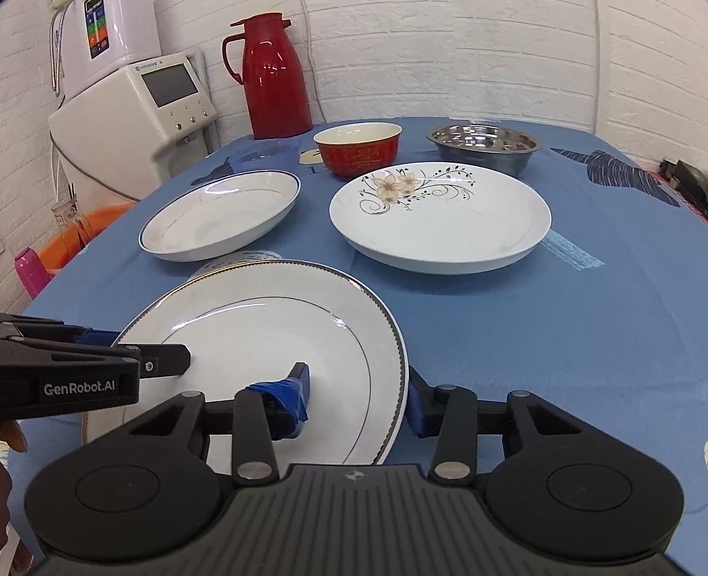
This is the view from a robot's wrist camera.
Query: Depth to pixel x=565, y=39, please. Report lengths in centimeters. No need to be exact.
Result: 49 cm.
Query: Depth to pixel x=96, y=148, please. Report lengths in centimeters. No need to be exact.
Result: 62 cm.
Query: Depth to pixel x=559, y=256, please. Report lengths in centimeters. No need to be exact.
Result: 24 cm.
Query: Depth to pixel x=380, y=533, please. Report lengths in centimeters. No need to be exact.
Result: 4 cm.
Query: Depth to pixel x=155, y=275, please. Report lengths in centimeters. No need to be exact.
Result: 29 cm.
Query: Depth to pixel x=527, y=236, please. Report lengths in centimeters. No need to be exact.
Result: 23 cm.
